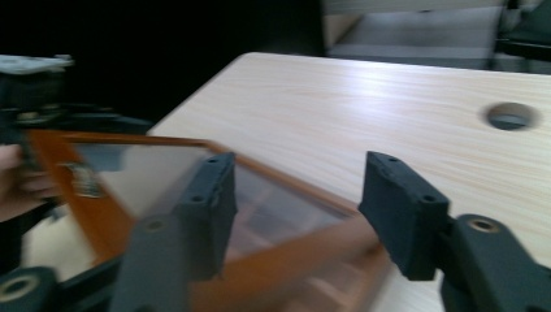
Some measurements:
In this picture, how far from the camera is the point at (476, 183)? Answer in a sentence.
The camera sees the point at (476, 183) at a depth of 281mm.
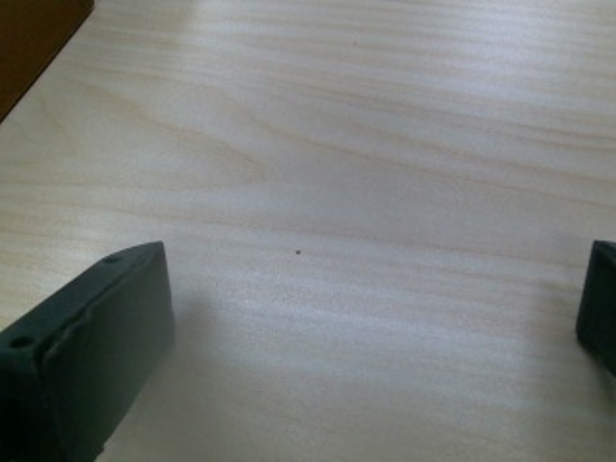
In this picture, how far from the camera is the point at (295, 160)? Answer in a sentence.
The camera sees the point at (295, 160) at a depth of 119mm.
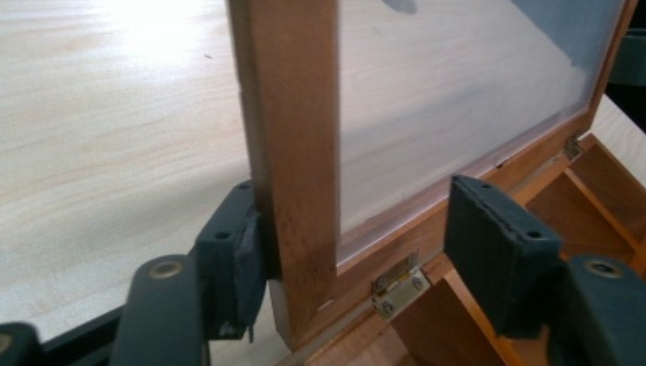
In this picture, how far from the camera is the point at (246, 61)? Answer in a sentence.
The camera sees the point at (246, 61) at a depth of 60mm.
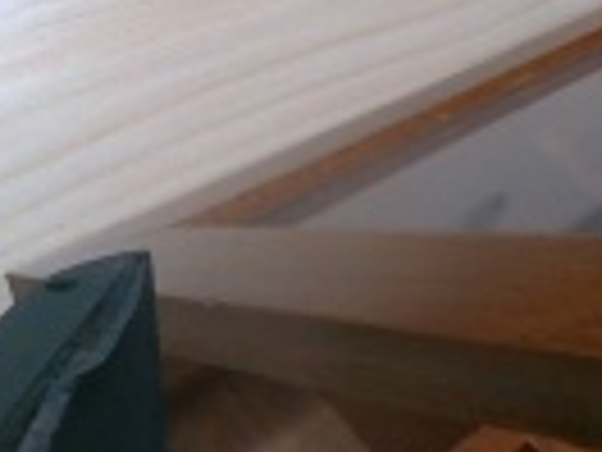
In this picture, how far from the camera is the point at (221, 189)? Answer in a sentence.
The camera sees the point at (221, 189) at a depth of 276mm.
